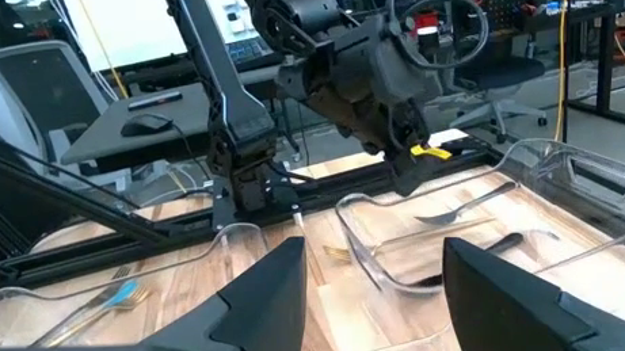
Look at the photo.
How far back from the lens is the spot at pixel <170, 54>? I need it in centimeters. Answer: The spot at pixel <170, 54> sits about 304.8 cm away.
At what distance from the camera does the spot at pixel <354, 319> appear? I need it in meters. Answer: 0.425 m from the camera.
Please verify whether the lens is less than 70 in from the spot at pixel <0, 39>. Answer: No.
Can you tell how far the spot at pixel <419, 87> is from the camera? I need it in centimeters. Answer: Estimated at 39.8 cm.
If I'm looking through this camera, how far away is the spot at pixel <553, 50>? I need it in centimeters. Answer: 323.5 cm, roughly.
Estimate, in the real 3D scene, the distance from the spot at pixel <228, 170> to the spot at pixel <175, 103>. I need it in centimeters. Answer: Around 72.0 cm.
